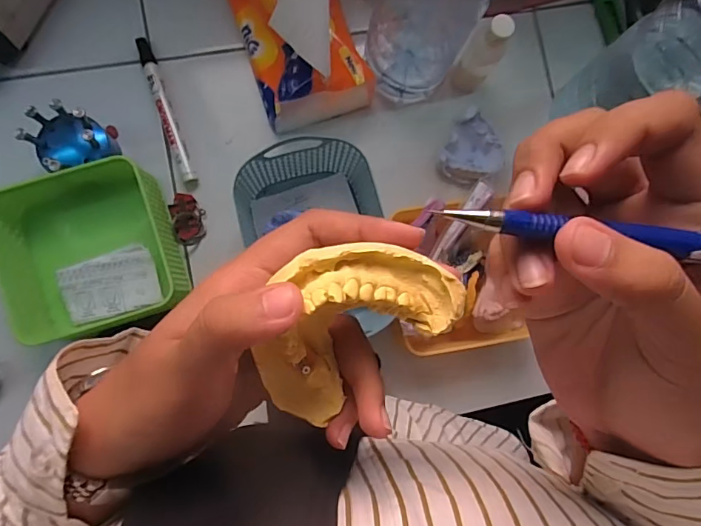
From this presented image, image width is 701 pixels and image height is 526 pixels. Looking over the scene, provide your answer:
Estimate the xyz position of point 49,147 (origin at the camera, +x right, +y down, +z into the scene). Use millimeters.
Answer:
(-262, -101, 430)

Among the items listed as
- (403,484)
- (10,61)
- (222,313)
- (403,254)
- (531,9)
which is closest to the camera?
(222,313)

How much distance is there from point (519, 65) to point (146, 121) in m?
0.402

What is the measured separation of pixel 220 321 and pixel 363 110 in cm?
39.0

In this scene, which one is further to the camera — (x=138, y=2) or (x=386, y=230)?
(x=138, y=2)

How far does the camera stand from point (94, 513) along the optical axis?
204 mm

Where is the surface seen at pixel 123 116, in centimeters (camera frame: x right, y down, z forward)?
(-21.8, -14.1, 47.5)

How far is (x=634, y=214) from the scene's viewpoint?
15.7cm

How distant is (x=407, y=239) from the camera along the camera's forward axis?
0.606 feet

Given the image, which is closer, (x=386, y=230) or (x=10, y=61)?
(x=386, y=230)

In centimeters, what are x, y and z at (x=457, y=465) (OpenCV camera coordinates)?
(5.1, 9.5, 22.7)

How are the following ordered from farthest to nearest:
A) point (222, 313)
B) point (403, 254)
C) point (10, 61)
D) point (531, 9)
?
point (531, 9), point (10, 61), point (403, 254), point (222, 313)

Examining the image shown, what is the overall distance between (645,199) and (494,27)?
0.314m

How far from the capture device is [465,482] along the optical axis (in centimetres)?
21.2

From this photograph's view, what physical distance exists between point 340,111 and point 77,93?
25.4 cm

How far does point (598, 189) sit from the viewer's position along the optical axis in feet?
0.539

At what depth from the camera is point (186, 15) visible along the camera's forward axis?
493mm

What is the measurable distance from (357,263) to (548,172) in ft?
0.234

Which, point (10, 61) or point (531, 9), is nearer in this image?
point (10, 61)

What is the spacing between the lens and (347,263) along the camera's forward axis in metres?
0.174

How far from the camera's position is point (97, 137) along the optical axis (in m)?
0.433

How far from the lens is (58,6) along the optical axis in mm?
472

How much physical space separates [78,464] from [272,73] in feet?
1.241
